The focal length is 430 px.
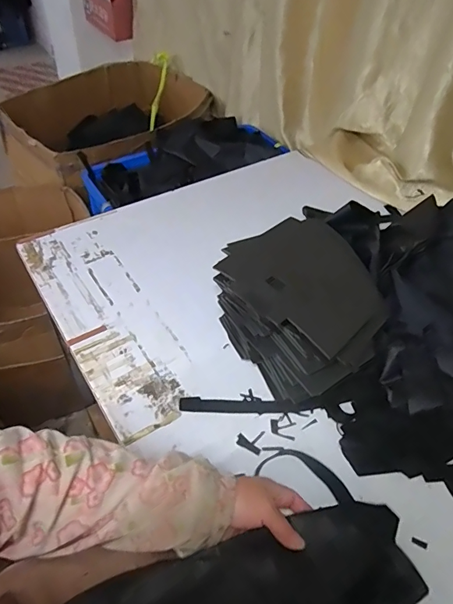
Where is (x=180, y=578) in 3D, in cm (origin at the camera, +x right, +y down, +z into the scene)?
(-4.4, 26.3, 41.1)

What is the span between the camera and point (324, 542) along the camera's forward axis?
461mm

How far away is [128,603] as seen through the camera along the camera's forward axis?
1.283 ft

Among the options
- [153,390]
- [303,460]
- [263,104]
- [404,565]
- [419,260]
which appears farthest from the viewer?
[263,104]

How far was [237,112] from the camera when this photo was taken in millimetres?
1455

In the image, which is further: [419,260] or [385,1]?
[385,1]

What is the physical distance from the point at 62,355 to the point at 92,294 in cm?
45.5

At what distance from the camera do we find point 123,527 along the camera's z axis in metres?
0.390

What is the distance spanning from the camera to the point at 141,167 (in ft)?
4.072

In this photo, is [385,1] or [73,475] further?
[385,1]

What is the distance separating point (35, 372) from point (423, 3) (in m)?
1.193

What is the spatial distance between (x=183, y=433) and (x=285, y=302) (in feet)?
0.731

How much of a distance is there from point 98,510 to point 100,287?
42.5 centimetres

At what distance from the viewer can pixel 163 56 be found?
167.2 centimetres

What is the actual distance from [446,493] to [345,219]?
0.453 meters

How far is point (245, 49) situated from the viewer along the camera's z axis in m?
1.278

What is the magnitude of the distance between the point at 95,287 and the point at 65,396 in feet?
1.804

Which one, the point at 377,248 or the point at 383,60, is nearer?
the point at 377,248

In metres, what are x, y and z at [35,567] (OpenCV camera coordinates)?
(-0.225, 0.314, 0.511)

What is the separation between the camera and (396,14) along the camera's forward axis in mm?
886

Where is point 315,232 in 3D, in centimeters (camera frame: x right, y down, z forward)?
(14.6, -11.4, 71.1)

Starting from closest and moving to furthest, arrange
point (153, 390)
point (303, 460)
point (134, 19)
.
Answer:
point (303, 460) < point (153, 390) < point (134, 19)

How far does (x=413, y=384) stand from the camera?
58.4cm
